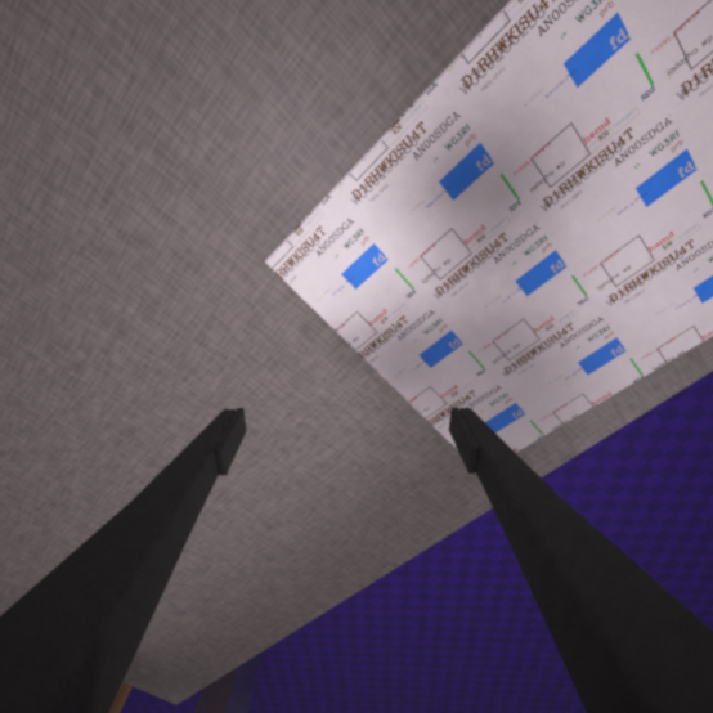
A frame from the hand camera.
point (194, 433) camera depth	27.9cm
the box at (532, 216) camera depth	14.9cm
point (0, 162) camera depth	20.1cm
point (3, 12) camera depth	17.2cm
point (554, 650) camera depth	185.0cm
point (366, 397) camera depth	25.9cm
